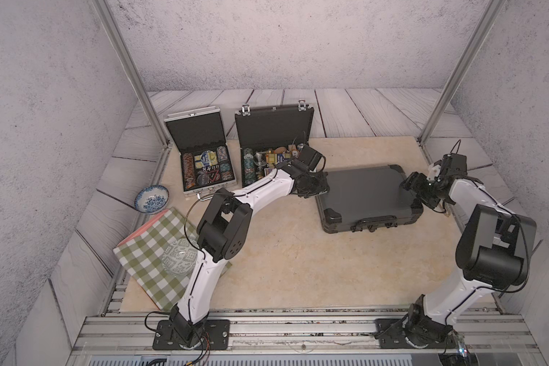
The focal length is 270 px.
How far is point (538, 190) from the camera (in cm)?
71.7
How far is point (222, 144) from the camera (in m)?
1.169
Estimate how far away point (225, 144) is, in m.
1.179
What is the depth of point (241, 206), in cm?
56.0
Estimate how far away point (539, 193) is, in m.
0.715
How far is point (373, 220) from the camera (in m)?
0.869
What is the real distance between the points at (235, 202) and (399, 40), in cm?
79.1
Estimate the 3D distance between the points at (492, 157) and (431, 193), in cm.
26.5
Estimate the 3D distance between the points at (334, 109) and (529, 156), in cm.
64.4
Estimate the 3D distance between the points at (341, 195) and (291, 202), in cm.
19.2
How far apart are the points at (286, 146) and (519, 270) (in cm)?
82.8
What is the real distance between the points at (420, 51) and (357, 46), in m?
0.224
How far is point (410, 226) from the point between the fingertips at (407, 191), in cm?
12.2
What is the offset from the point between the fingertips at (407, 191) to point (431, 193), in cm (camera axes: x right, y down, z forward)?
0.0, -1.2, -14.9
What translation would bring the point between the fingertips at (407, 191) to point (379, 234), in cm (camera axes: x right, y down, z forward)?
-10.6, 14.6, -2.2
